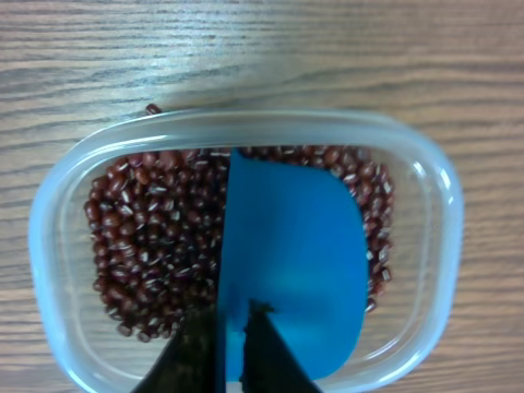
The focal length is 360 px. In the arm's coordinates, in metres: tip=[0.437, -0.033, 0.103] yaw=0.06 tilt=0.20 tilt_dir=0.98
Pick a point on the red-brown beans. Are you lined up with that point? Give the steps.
Red-brown beans: at (153, 262)
Where the gripper would land: (218, 234)
Offset right in the image ≈ -0.029 m
Offset up in the image ≈ -0.011 m
Image right, in the arm's axes = (cos(yaw), sin(yaw)) = (cos(0.06), sin(0.06)) = (0.998, 0.060)
Image up, in the arm's axes = (-sin(yaw), cos(yaw)) = (-0.060, 0.998)
Move = offset right * image right + offset up * image up = -0.029 * (0.998, 0.060) + (-0.011) * (-0.060, 0.998) = (-0.028, -0.013) m
New position = tip + move = (0.437, -0.033) + (-0.028, -0.013) = (0.409, -0.046) m
Length of the move = sqrt((-0.028)^2 + (-0.013)^2) = 0.031 m
Lined up (within 0.02 m)? 0.031 >= 0.02, so no
